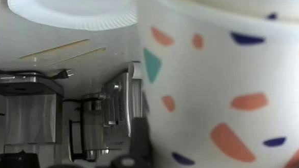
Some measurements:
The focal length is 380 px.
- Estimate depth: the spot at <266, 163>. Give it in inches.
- I'd estimate 4.9 inches.
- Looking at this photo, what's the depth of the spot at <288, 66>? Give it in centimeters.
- Its depth is about 9.4 centimeters.
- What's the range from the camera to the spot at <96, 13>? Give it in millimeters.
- I'd estimate 660 millimeters.
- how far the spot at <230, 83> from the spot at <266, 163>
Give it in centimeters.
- Approximately 3.9 centimeters.
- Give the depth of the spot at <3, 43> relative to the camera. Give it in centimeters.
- 80.5 centimeters.
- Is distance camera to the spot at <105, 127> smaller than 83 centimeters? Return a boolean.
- false
